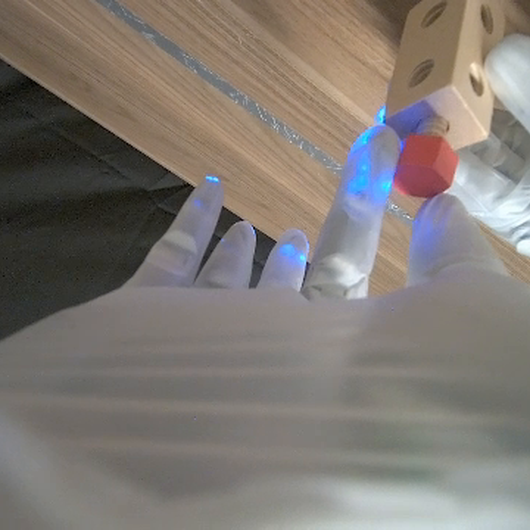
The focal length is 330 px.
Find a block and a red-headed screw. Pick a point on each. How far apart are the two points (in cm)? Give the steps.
Block: pixel (443, 53), depth ≈ 12.9 cm
Red-headed screw: pixel (427, 162), depth ≈ 12.2 cm
Difference across the image ≈ 4.3 cm
Depth difference = 12.9 - 12.2 = 0.7 cm
Distance = √(difference across the image² + depth difference²) = √(4.3² + 0.7²) = 4.4 cm
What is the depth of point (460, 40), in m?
0.124
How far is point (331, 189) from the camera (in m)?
0.426
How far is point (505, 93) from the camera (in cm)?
12.6
